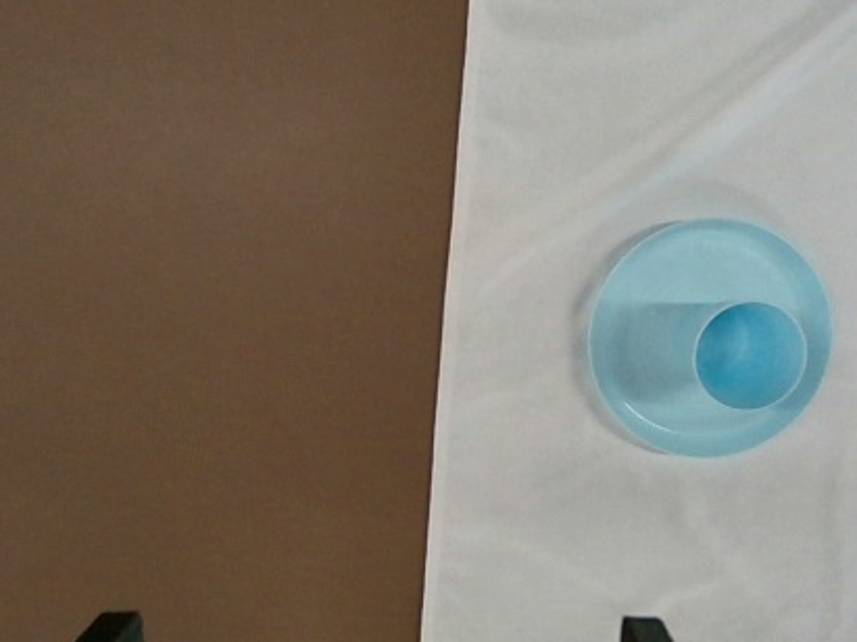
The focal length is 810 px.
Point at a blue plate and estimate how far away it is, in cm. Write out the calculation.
Location: (701, 259)
Opposite edges: (589, 337), (830, 337)
Size in the image = 830 − 589 = 241 px
Actual size ≈ 18.6 cm
Depth = focal length × actual size ÷ size in the image = 810 × 18.6 ÷ 241 = 62.5 cm
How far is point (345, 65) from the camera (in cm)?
61.0
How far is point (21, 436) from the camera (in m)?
0.663
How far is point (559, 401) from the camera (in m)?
0.644
